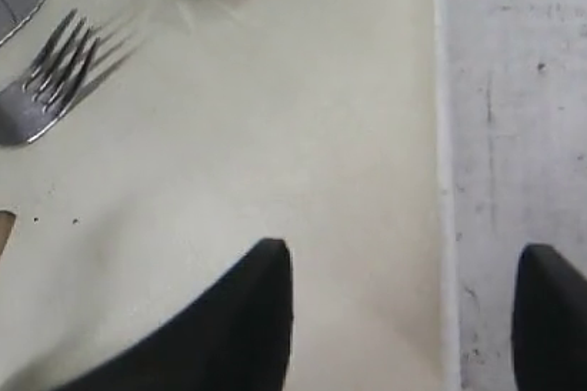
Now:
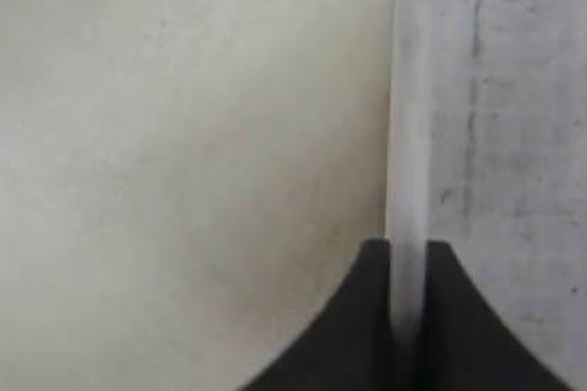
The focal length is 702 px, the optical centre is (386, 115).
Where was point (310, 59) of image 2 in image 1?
[412, 121]
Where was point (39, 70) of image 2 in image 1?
[257, 135]
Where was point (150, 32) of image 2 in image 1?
[320, 110]
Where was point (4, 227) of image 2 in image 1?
[233, 231]
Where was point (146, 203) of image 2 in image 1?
[316, 213]
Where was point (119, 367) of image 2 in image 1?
[298, 323]
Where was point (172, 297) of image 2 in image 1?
[331, 274]
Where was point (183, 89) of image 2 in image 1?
[338, 143]
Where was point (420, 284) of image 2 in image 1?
on the gripper
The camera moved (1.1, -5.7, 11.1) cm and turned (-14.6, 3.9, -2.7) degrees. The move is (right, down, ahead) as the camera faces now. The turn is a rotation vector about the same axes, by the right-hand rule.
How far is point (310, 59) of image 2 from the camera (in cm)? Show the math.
Match in image 1: (412, 121)
Lens distortion: small
Corrected for the turn = (412, 121) rotated by (14.6, -3.9, 2.7) degrees = (368, -61)
Shift in y = -61 - 59 = -120 px
Pixels from centre = -61 - 115 = -176 px
Depth = (focal length * move down - pixels from centre * move ahead) / shift = (702 * (-5.7) - (-176) * 11.1) / (-120) = (-4001.4 - (-1953.6)) / (-120) = -2047.8 / (-120) = 17.1 cm
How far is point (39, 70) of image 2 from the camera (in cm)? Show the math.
Match in image 1: (257, 135)
Lens distortion: small
Corrected for the turn = (257, 135) rotated by (14.6, -3.9, 2.7) degrees = (206, -55)
Shift in x = 206 - 39 = 167 px
Pixels from centre = 206 - 386 = -180 px
Depth = (focal length * move right - pixels from centre * move ahead) / shift = (702 * 1.1 - (-180) * 11.1) / 167 = (772.2 - (-1998)) / 167 = 2770.2 / 167 = 16.6 cm
